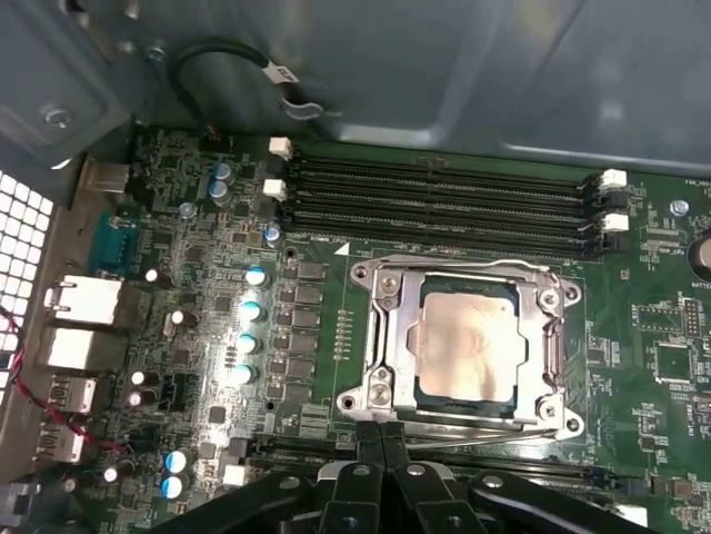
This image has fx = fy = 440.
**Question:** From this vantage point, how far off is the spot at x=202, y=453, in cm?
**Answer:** 17.7 centimeters

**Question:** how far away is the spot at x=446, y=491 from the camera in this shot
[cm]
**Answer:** 10.0 centimeters

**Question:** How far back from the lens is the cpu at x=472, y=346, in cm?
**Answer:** 18.2 centimeters

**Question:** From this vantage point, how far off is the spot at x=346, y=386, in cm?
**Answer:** 18.5 centimeters

